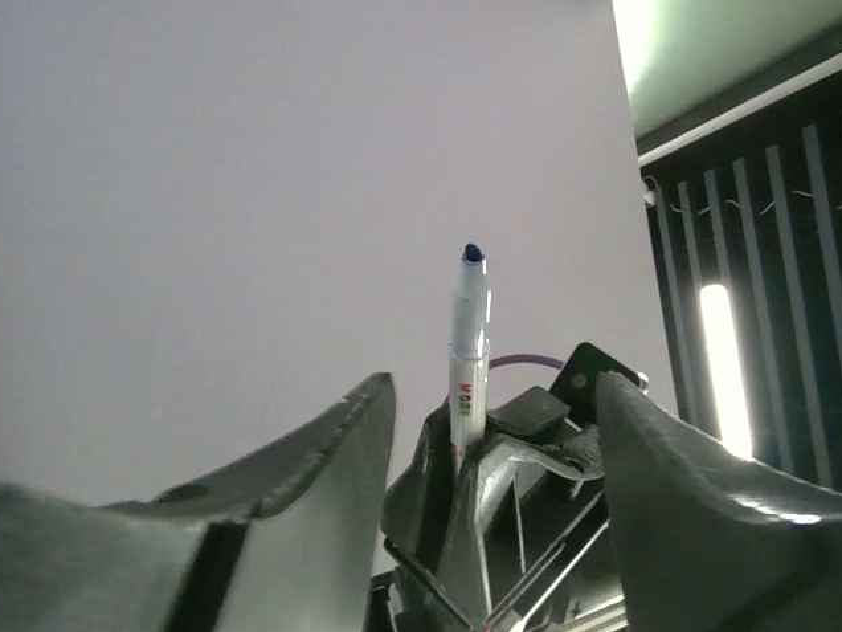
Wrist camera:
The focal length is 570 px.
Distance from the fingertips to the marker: 37mm.
